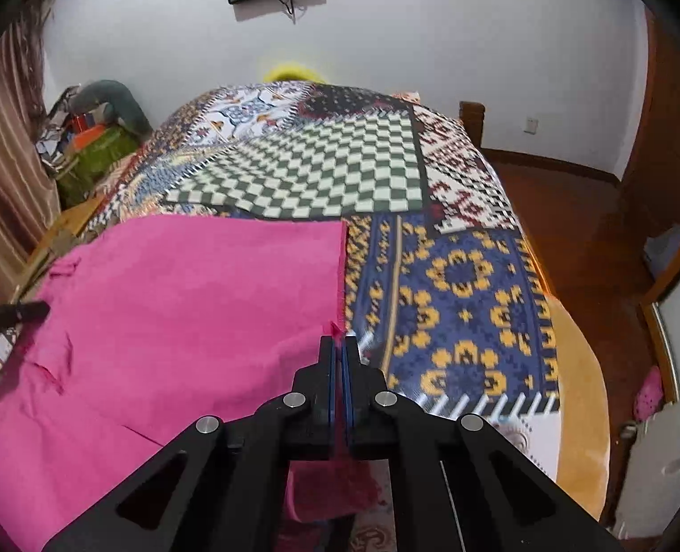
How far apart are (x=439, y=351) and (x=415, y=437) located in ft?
0.246

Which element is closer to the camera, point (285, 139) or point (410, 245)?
point (410, 245)

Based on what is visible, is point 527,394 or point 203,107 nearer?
point 527,394

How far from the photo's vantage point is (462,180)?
22.7 centimetres

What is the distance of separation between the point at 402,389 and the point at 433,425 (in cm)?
5.8

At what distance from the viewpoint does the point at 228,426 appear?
0.067 m

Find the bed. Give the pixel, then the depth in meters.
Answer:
[453, 295], 0.148 meters

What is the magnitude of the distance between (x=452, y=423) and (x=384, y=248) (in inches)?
5.50

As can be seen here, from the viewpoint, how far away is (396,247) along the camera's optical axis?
19.0 cm

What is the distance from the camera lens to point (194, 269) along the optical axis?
0.179m

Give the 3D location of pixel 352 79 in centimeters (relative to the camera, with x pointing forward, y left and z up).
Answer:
(102.6, -6.3, 90.3)

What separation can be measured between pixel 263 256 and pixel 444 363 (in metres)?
0.137

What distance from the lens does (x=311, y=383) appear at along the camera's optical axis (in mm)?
85

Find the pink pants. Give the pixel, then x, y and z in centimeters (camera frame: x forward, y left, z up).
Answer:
[186,322], at (15.3, 9.7, -2.9)

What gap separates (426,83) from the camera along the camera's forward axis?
1.007m

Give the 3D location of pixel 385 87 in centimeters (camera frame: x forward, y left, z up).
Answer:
(105.0, -21.7, 87.6)

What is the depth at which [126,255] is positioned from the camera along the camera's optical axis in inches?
7.30

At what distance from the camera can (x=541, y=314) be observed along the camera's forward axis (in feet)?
0.412

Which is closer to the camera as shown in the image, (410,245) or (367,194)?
(410,245)
